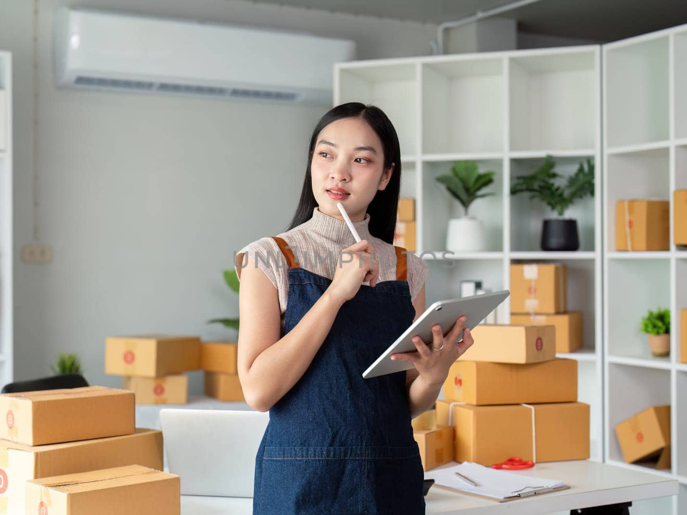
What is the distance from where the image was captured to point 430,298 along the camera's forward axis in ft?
14.2

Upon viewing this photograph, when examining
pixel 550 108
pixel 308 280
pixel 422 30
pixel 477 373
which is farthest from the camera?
pixel 422 30

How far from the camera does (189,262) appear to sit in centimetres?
420

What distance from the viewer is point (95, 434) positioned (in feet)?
5.55

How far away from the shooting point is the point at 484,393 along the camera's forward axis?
2225mm

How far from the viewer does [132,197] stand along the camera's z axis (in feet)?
13.3

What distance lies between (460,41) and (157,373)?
2566 millimetres

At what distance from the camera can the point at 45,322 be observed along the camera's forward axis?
12.6 ft

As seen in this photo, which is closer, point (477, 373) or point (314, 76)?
point (477, 373)

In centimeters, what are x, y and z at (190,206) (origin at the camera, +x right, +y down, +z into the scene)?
(-79, -26, 419)

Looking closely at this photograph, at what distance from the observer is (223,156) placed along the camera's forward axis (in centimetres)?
427

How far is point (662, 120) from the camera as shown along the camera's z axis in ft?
11.9

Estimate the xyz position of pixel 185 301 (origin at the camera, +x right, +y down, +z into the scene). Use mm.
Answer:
(-819, 228, 4187)

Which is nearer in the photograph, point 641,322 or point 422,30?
point 641,322

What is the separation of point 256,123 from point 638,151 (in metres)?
1.96

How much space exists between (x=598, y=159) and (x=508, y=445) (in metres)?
1.84

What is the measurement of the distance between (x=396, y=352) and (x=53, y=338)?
2.97 metres

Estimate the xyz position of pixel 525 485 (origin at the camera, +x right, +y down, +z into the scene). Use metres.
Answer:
(0.43, 0.54, 1.90)

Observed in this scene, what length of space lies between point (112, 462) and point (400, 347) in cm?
74

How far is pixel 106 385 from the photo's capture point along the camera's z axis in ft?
13.0

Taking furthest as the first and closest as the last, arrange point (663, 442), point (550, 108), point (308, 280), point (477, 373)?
point (550, 108), point (663, 442), point (477, 373), point (308, 280)

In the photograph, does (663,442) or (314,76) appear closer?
(663,442)

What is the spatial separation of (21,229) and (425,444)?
2502 mm
